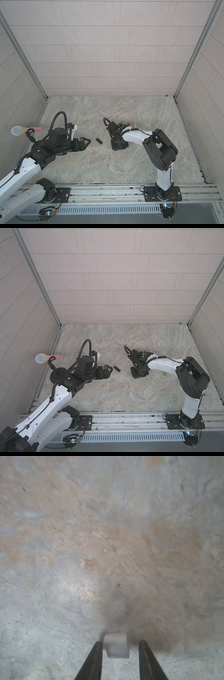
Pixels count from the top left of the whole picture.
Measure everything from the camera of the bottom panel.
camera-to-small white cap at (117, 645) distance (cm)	9
